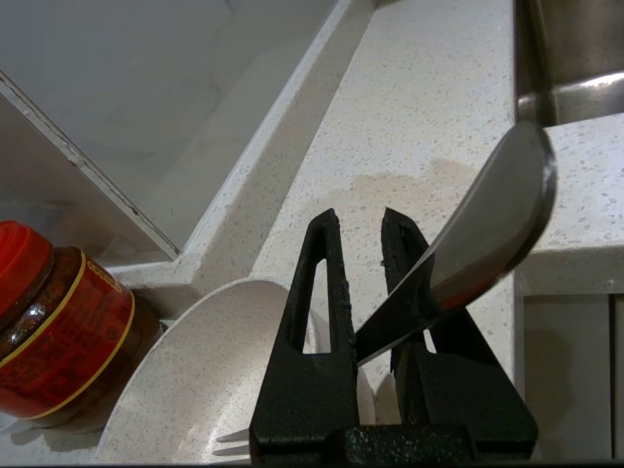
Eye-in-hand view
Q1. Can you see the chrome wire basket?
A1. no

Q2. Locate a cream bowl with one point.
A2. <203, 365>

